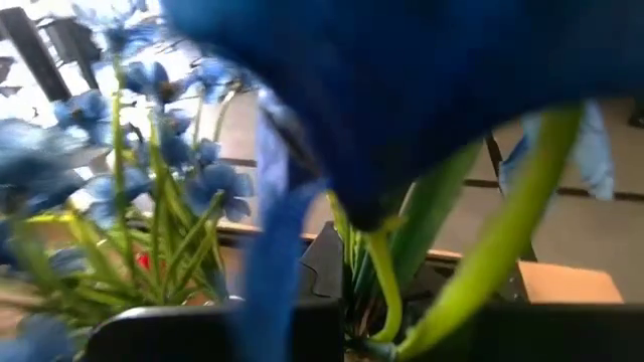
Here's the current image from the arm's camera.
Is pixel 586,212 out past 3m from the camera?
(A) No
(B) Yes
(A) No
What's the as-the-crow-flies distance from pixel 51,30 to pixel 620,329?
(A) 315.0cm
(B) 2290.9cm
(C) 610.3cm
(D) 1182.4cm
(A) 315.0cm
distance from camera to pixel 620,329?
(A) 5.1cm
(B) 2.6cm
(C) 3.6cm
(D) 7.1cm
(C) 3.6cm
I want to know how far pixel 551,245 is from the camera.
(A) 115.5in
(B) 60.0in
(B) 60.0in
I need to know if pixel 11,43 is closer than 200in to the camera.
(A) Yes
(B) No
(A) Yes
